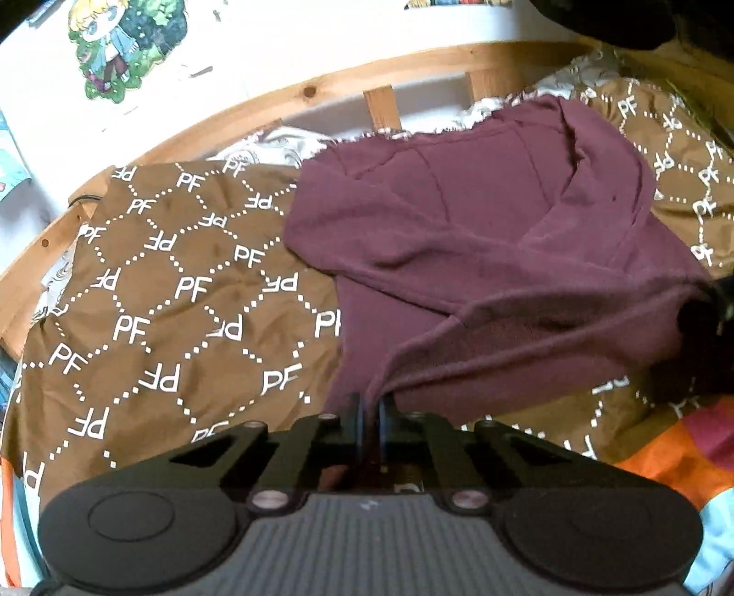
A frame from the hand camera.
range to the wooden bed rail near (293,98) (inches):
17.6
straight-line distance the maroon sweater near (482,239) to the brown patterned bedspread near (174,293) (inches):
11.0
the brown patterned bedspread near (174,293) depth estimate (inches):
11.1
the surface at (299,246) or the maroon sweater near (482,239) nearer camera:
maroon sweater near (482,239)
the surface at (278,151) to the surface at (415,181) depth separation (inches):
3.7
